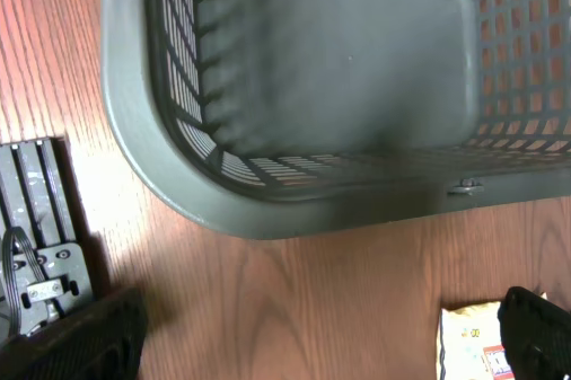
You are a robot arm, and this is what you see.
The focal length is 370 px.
TCP advance needed to reach the basket near (293, 202): 8.1 centimetres
lateral correction for the basket near (293, 202): left 1.1 centimetres
